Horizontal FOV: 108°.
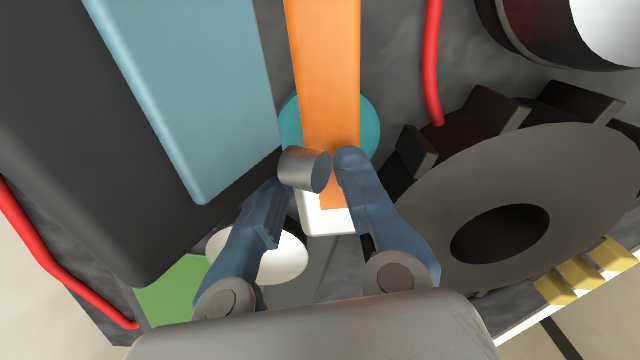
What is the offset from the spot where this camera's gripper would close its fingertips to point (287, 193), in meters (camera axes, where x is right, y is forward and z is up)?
(-0.012, -0.004, -0.011)

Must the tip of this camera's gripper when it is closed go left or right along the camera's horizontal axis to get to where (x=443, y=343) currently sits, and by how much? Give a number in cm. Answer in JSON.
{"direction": "right", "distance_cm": 2.4}

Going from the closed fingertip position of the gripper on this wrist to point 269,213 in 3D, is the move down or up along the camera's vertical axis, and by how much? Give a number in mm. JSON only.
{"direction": "down", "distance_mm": 18}

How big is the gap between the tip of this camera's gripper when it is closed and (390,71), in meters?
0.15

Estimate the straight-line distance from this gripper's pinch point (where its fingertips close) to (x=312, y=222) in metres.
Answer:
0.04

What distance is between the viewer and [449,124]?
225 mm

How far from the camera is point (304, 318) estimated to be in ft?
0.15

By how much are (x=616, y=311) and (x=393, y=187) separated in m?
3.17

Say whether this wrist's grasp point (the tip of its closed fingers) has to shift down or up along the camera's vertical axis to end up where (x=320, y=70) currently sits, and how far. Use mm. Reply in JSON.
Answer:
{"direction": "up", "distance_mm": 41}

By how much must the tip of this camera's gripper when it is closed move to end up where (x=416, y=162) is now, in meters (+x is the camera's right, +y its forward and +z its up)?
(0.090, 0.085, 0.012)

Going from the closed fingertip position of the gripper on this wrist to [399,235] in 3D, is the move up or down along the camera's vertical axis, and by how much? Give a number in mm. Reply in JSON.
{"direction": "down", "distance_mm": 21}

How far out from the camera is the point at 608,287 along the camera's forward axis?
6.706 ft

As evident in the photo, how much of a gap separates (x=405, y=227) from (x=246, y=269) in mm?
56

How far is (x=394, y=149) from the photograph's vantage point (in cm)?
26.1

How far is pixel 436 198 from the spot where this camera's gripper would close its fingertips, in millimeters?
149

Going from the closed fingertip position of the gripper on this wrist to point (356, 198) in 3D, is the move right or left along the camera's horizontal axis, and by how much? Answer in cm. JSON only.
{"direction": "right", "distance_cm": 1.8}

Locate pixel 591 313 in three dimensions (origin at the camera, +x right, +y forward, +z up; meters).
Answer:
(2.454, 2.127, -1.207)

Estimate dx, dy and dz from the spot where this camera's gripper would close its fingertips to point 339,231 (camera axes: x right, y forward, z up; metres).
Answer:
(0.017, 0.032, -0.038)

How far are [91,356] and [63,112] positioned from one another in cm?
176.6

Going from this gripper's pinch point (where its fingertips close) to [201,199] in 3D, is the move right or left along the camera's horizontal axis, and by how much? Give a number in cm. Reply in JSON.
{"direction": "left", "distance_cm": 2.4}
